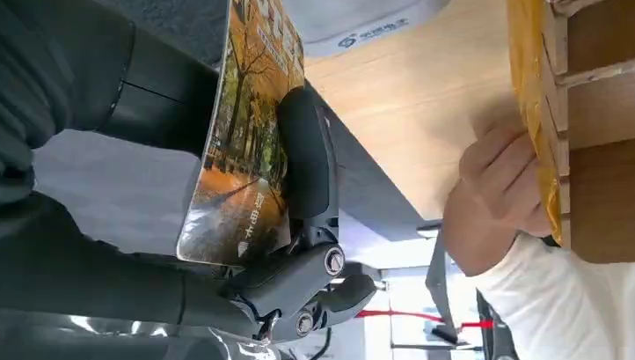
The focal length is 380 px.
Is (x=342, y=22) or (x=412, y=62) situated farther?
(x=412, y=62)

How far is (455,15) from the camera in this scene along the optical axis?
0.236m

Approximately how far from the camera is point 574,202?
211mm

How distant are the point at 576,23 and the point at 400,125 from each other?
21.1cm

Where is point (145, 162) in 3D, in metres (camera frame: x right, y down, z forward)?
(-1.010, -0.103, 2.178)

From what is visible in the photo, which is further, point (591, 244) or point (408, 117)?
point (408, 117)

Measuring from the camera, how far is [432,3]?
18.6cm

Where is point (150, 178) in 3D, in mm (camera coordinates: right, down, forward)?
(-1072, -11, 2385)

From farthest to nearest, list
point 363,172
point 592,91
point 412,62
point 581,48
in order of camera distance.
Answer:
point 363,172 > point 412,62 > point 592,91 > point 581,48

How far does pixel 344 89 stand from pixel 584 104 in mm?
154

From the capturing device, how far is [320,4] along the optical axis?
0.183 metres

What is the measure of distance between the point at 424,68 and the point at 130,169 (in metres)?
2.314

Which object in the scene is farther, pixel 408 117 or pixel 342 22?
pixel 408 117

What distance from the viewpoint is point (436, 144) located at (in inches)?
15.39

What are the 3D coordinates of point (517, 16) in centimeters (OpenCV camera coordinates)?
(9.2, -7.6, 18.2)

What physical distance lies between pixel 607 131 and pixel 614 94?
0.090 ft

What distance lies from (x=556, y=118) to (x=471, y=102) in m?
0.180

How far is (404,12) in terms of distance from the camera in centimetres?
19.1

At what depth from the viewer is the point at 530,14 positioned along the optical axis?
0.507 feet

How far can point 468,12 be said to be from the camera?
235 millimetres

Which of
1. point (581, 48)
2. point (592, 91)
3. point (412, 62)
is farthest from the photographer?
point (412, 62)

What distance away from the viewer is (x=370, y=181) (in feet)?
9.031

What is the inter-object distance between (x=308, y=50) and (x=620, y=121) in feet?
0.547
